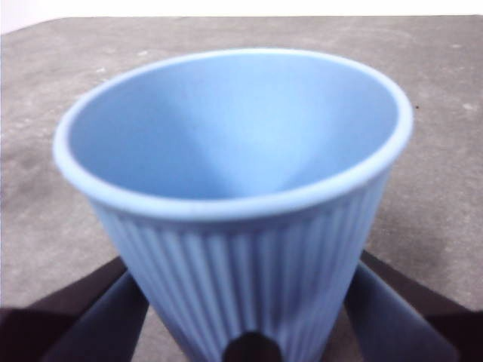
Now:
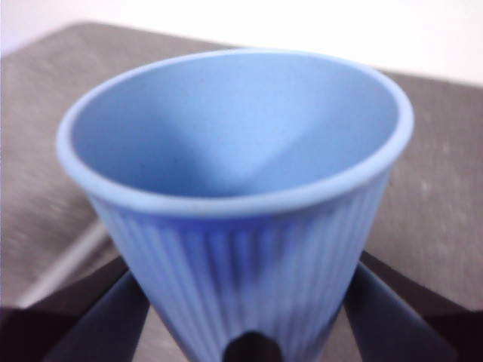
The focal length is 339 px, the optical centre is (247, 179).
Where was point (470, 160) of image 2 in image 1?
out of view
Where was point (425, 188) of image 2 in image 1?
[466, 111]
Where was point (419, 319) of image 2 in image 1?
on the gripper
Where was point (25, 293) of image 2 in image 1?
out of view
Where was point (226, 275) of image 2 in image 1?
moved
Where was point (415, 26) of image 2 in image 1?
out of view
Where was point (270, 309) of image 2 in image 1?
moved
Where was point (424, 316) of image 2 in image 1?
on the gripper
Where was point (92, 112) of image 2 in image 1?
moved
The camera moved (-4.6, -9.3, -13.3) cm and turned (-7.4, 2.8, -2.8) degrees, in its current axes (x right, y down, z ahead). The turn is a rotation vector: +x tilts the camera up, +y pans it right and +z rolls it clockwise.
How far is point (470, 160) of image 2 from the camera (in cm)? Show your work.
In image 1: out of view, so can't triangulate
Estimated depth ≈ 44.0 cm
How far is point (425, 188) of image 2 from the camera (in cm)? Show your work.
In image 1: (466, 111)
Lens distortion: small
With the camera's turn undone = (466, 111) rotated by (7.4, -2.8, 2.8) degrees = (454, 77)
Shift in y = 77 − 188 = -111 px
Pixels from centre = 77 − 179 = -102 px
Depth = (focal length × move down − pixels from centre × move ahead) ÷ shift = (339 × (-9.3) − (-102) × (-13.3)) ÷ (-111) = (-3152.7 − 1356.6) ÷ (-111) = -4509.3 ÷ (-111) = 40.6 cm
